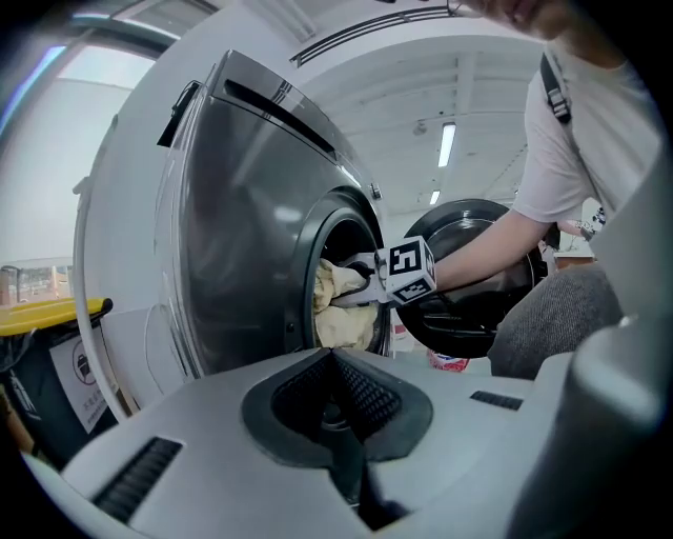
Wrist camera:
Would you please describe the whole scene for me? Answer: A person in a white top is crouching beside a dark grey front-loading washing machine in a bright room with white walls and ceiling lights. A white gripper with a black-and-white marker cube is at the machine's opening, where some cream-coloured fabric can be seen. A dark bin with a yellow lid stands on the left, and part of a grey gripper fills the foreground.
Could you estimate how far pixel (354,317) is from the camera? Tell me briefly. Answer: Pixel (354,317) is at a depth of 10.8 inches.
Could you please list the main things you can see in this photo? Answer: Washing machine, cream fabric, grippers, marker cube, person, yellow-lidded bin, ceiling lights.
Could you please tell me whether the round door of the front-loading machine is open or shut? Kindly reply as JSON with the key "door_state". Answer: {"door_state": "open"}
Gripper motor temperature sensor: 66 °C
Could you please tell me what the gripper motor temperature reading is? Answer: The gripper motor temperature reads 66 °C.
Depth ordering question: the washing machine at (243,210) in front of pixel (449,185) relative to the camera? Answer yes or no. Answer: Yes.
